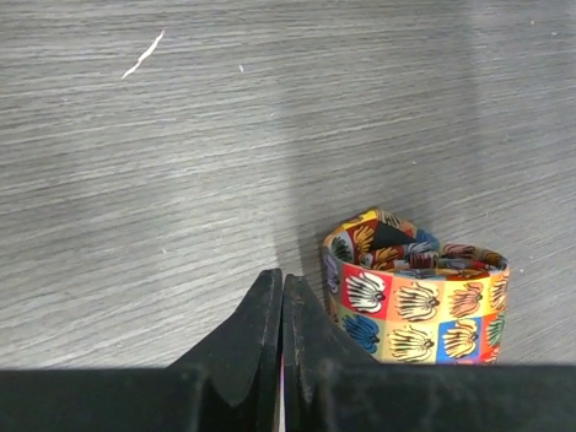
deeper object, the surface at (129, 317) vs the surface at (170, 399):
The surface at (129, 317).
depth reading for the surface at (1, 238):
8 inches.
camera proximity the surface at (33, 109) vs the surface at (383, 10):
The surface at (33, 109).
